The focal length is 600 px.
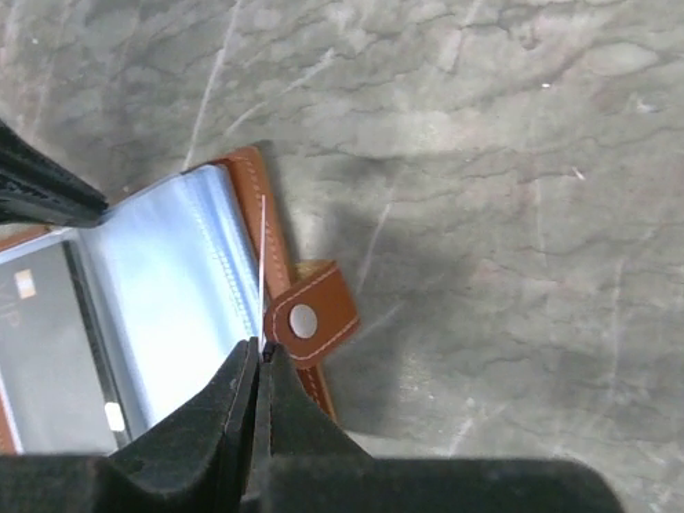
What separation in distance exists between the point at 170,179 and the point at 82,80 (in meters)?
0.070

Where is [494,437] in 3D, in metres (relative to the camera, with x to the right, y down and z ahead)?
(0.045, 0.054, 0.181)

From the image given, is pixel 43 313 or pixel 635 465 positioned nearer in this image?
pixel 635 465

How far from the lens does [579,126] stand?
0.537 feet

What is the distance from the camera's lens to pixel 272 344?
0.460 ft

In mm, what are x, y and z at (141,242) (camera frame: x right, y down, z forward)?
(-67, -5, 195)

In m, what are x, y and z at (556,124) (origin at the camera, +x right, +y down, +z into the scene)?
(0.056, -0.035, 0.166)

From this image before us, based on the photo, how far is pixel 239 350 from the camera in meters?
0.132

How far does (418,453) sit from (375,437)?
0.048ft

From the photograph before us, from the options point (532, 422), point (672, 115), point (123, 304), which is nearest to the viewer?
point (672, 115)

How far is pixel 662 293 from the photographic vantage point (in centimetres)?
16.1

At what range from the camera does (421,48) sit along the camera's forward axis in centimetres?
17.7

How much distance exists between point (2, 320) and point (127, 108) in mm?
93

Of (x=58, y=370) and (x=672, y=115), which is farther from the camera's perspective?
(x=58, y=370)

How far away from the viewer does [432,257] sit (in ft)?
0.599

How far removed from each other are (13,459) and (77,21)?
235 mm

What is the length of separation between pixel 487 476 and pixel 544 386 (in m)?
0.152

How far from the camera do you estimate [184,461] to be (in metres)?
0.073

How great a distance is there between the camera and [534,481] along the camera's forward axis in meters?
0.033

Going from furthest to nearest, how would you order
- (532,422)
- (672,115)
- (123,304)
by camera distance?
(123,304) → (532,422) → (672,115)

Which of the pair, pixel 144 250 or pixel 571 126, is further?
pixel 144 250

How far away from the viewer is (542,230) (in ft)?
0.558

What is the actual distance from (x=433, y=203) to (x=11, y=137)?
5.11 inches
